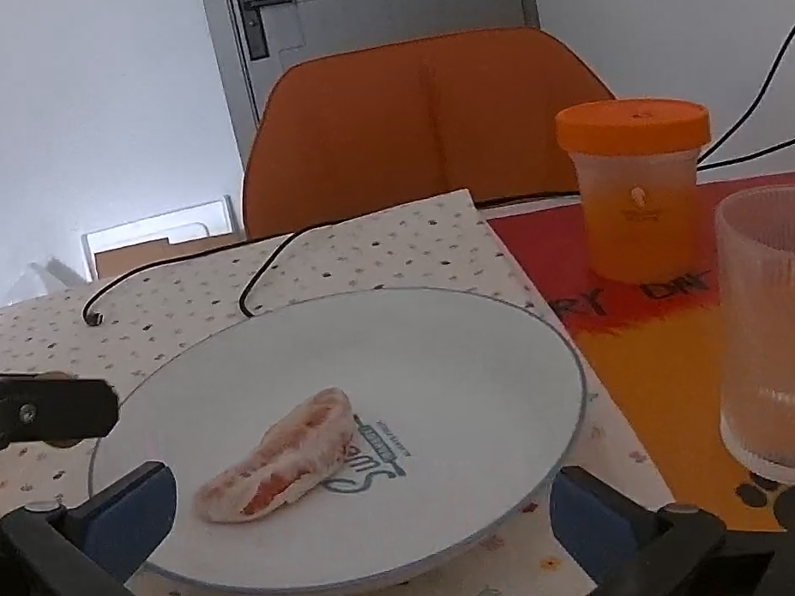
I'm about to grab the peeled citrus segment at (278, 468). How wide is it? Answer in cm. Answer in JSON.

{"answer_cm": 2.9}

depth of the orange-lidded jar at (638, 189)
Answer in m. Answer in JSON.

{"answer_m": 0.357}

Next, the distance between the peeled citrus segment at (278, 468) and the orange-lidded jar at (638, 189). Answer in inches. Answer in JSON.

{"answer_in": 10.4}

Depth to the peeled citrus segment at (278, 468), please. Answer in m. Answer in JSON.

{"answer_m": 0.254}

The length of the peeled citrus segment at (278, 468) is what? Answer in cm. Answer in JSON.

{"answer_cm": 7.6}

